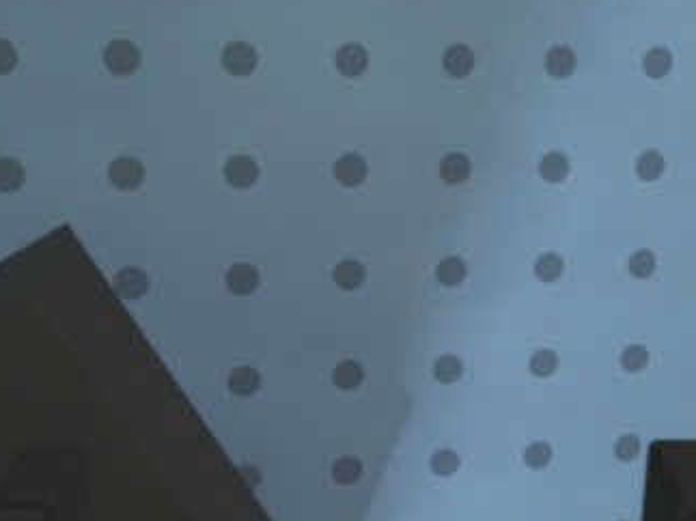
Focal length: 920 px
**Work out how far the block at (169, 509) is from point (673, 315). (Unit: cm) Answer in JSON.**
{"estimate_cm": 14.1}

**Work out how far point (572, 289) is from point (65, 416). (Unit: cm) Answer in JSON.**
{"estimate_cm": 13.0}

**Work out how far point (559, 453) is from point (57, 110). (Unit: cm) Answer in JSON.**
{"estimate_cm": 15.2}

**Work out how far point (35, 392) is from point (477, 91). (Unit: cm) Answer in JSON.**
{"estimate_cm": 12.0}

